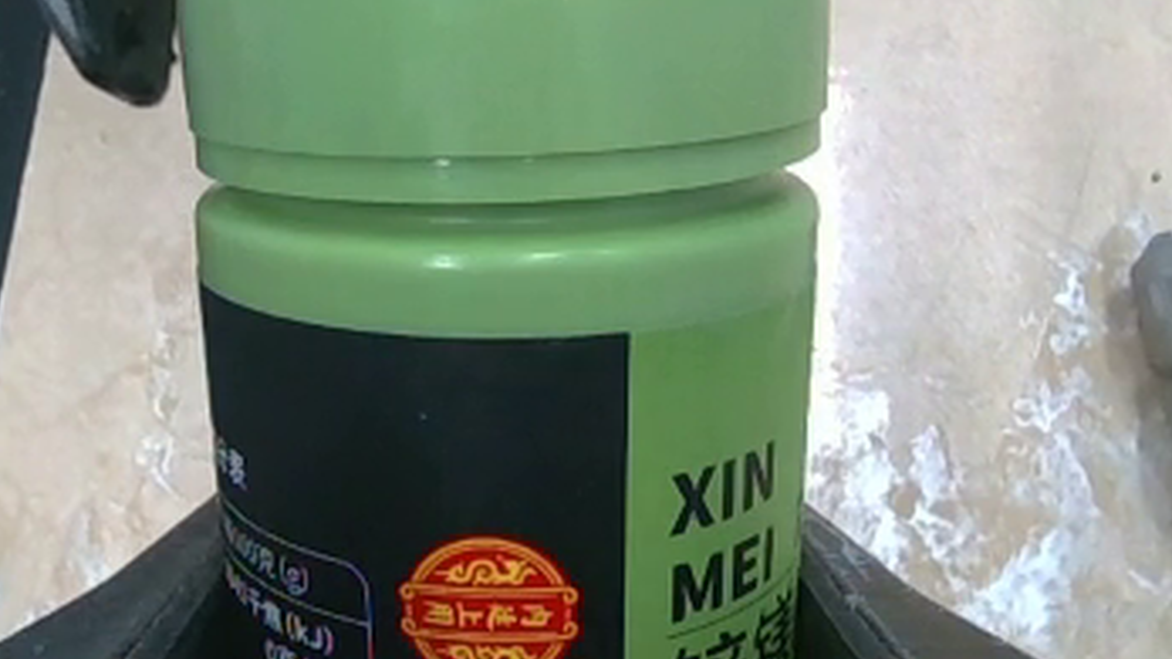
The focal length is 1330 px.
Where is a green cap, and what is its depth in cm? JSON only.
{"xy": [498, 52], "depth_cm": 8.2}
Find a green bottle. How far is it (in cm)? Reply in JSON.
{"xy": [508, 228], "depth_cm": 8.6}
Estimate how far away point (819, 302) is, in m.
0.307
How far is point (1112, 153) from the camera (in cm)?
31.3
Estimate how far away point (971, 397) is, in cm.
29.8
